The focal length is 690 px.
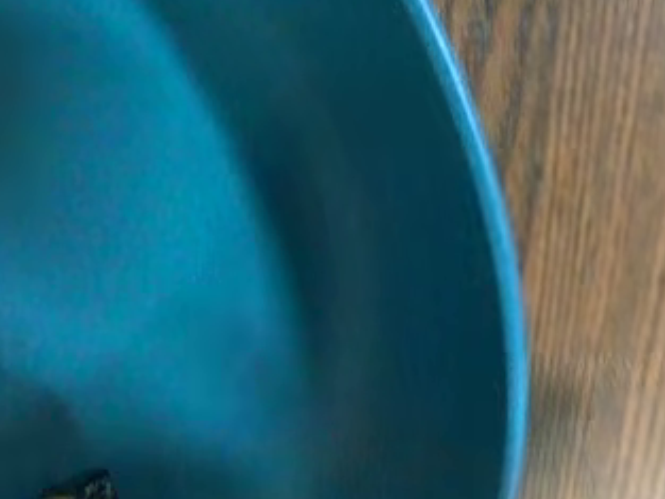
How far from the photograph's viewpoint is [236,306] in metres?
0.130

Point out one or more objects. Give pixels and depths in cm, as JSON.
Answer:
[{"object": "blue bowl", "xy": [98, 241], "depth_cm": 12.9}]

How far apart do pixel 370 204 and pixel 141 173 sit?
3.9 centimetres

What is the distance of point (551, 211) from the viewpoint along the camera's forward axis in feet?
0.370

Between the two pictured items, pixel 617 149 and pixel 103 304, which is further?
pixel 103 304

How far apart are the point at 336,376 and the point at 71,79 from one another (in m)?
0.067

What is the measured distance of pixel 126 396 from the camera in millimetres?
141

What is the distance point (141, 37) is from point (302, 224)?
39mm

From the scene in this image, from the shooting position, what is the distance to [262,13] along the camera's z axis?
0.108 metres

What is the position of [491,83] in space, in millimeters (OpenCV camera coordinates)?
(25, -26, 106)

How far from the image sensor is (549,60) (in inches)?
4.07

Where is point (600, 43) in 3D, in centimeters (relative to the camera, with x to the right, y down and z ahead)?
(4.1, -3.2, 10.1)

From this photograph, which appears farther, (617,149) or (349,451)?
(349,451)

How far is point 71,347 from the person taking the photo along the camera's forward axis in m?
0.139

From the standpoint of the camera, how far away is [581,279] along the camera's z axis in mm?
117

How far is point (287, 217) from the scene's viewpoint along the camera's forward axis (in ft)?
0.401

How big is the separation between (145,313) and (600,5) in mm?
95
